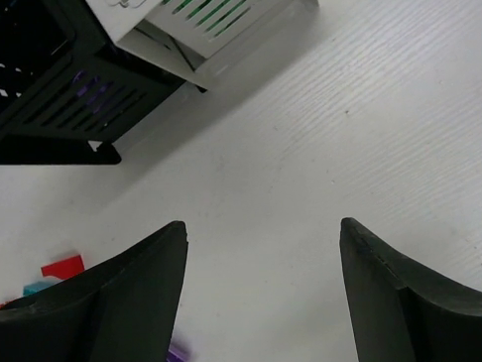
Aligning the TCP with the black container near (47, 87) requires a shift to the left.
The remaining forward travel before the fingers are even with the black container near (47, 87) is 0.086 meters.
